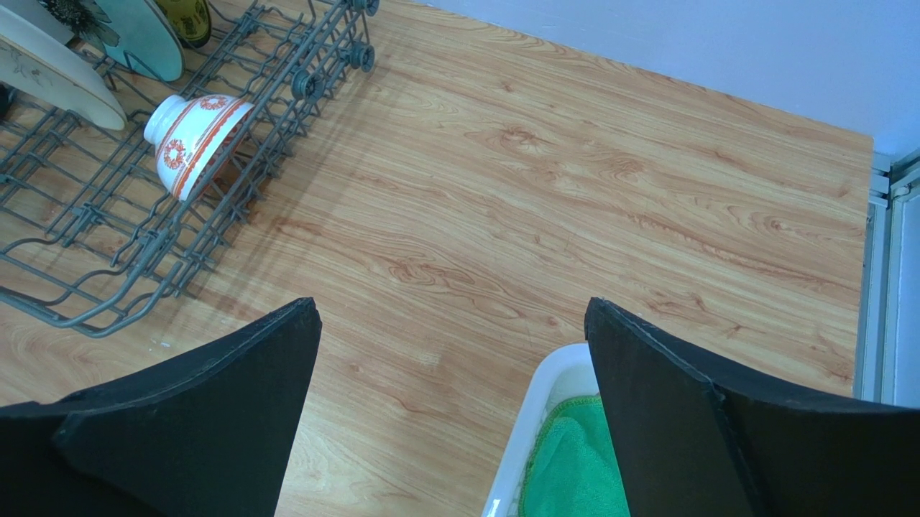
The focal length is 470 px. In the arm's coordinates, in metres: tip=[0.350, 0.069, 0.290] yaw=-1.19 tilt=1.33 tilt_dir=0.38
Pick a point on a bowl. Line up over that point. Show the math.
Bowl: at (195, 129)
Spot straight below the gripper: (450, 416)
Gap right in the image ≈ -0.212 m
Gap up in the image ≈ 0.212 m
Image right, in the arm's axes = (cos(yaw), sin(yaw)) = (cos(-1.19), sin(-1.19)) = (0.372, -0.928)
Image up, in the arm's axes = (-sin(yaw), cos(yaw)) = (0.928, 0.372)
Move = gap right · image right + gap up · image up = -0.212 · (0.372, -0.928) + 0.212 · (0.928, 0.372) = (0.118, 0.276) m
New position = tip + move = (0.350, 0.069) + (0.118, 0.276) = (0.468, 0.345) m
Length of the move = √(0.118² + 0.276²) = 0.300 m
Lined up before moving (within 0.02 m)? 0.300 ≥ 0.02, so no
